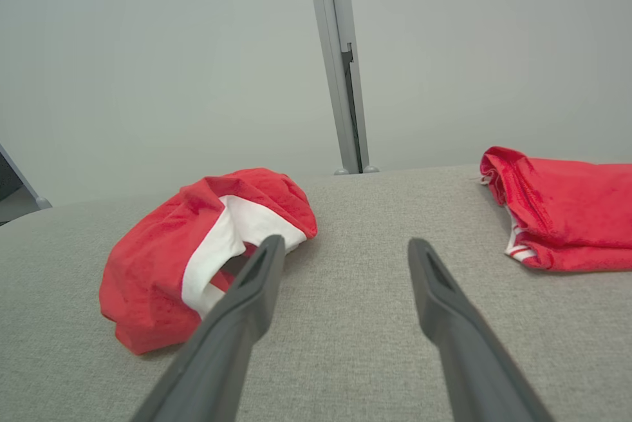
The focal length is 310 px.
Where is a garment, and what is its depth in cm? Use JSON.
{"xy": [163, 285], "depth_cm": 19.8}
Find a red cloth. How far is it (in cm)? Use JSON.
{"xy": [604, 216], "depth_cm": 25.1}
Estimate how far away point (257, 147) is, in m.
0.74
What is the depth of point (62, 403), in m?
0.21
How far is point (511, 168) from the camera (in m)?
0.31
